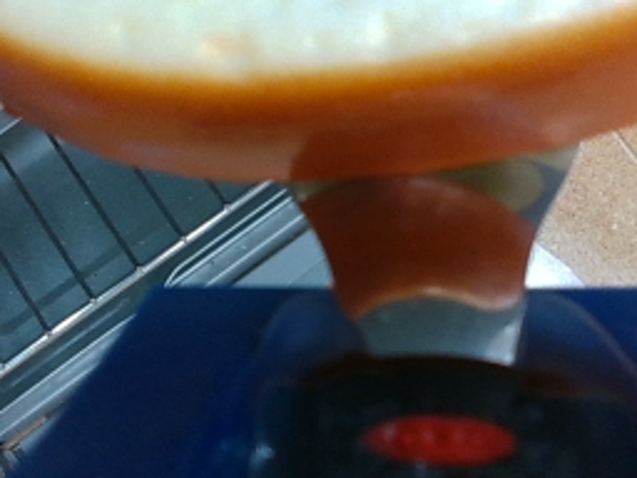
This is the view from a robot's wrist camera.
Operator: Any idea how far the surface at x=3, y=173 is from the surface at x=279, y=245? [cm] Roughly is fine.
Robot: 10
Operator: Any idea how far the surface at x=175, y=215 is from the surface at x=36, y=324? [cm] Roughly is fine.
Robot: 6
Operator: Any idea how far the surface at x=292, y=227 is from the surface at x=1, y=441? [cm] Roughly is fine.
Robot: 14
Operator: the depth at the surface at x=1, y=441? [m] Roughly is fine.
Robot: 0.31
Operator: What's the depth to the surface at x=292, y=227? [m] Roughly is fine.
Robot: 0.31
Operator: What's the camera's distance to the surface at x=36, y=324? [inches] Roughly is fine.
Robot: 10
